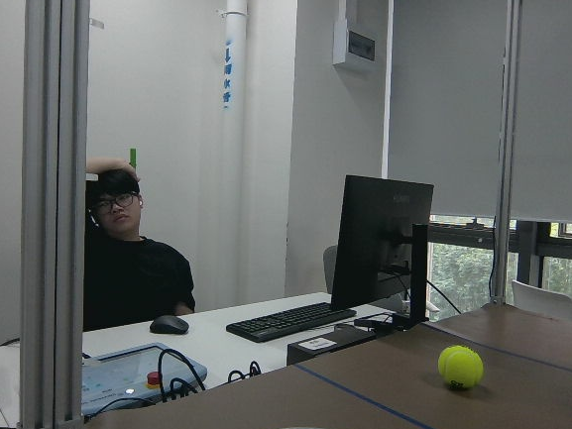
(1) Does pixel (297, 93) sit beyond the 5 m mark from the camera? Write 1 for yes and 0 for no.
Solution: 0
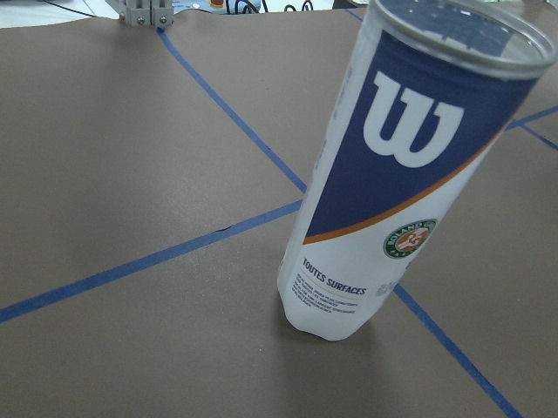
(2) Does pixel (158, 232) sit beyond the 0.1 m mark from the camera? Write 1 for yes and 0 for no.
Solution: 1
